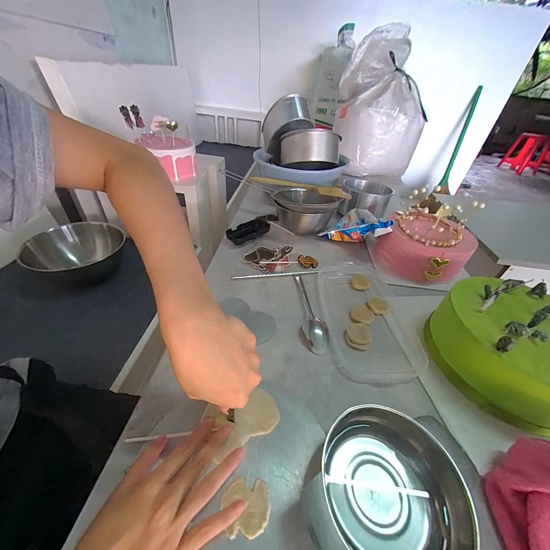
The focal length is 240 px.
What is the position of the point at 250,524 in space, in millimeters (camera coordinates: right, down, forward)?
(-22, 226, 217)

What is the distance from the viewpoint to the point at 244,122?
6.692 feet

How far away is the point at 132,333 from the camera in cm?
60.5

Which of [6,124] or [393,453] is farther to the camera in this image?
[393,453]

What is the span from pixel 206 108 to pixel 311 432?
254.4cm

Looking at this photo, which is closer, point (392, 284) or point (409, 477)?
point (409, 477)

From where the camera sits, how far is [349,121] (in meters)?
0.949

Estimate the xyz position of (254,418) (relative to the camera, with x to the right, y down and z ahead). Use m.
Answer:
(-0.025, 0.168, 0.280)

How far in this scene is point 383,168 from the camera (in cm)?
102.6

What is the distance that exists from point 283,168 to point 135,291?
1.770 ft

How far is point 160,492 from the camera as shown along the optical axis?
20.2 centimetres

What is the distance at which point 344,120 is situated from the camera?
97.9cm

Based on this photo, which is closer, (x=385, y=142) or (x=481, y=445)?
(x=481, y=445)

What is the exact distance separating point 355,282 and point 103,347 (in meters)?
0.603

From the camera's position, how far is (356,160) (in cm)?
99.9

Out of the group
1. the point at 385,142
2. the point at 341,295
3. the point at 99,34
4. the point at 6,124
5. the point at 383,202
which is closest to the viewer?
the point at 6,124

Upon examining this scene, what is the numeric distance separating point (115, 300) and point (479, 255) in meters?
1.049

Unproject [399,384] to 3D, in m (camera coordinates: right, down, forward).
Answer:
(0.171, 0.151, 0.329)

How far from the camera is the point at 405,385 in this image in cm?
32.9

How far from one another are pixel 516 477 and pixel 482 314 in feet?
0.580

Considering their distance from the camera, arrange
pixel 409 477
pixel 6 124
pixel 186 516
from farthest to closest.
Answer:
pixel 409 477
pixel 186 516
pixel 6 124

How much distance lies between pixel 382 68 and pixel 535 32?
5.373 ft

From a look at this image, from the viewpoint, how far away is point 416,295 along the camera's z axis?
1.548 ft
